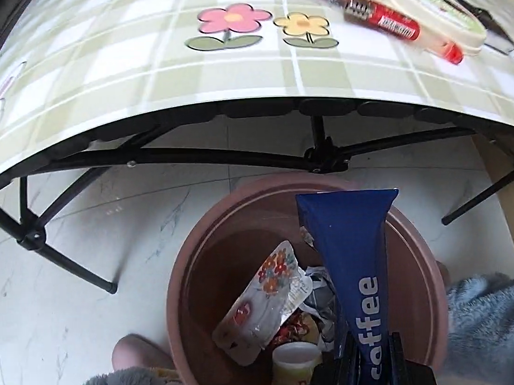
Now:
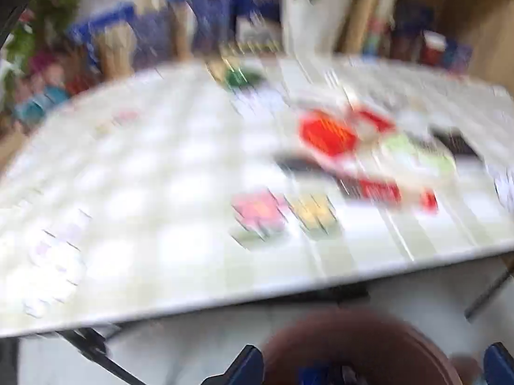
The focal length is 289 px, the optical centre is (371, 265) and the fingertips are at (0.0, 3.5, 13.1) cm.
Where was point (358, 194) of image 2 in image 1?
[368, 15]
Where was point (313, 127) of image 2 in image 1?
out of view
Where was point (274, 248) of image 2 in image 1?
[237, 52]
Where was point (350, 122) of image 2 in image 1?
out of view
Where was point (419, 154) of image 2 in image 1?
[446, 7]
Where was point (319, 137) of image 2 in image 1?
out of view
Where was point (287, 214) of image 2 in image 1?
[267, 24]
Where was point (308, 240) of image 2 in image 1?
[288, 50]
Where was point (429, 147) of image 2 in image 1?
[457, 8]
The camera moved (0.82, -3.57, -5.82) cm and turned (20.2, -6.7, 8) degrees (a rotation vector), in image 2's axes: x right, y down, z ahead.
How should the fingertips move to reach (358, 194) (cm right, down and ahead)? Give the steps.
In image 1: (368, 15)
Lens distortion: too large to triangulate
Depth by eye ~ 22.3 cm
Right of the camera = (x - centre x) * depth / focal length = (358 - 371) * 22.3 / 289 = -1.0 cm
Down from the camera = (y - centre y) * depth / focal length = (194 - 265) * 22.3 / 289 = -5.5 cm
Offset = (right, down, depth) - fingertips = (-1.0, -5.5, 22.3) - (0.0, 3.5, 13.1) = (-1.0, -9.0, 9.2) cm
Between the fingers? no
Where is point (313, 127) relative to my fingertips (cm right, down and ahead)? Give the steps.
In image 1: out of view, so can't triangulate
Depth by eye ~ 24.7 cm
Right of the camera ~ -5.5 cm
Down from the camera ~ -13.1 cm
Offset = (right, down, depth) - fingertips = (-5.5, -13.1, 24.7) - (0.0, 3.5, 13.1) = (-5.5, -16.6, 11.6) cm
Between the fingers? no
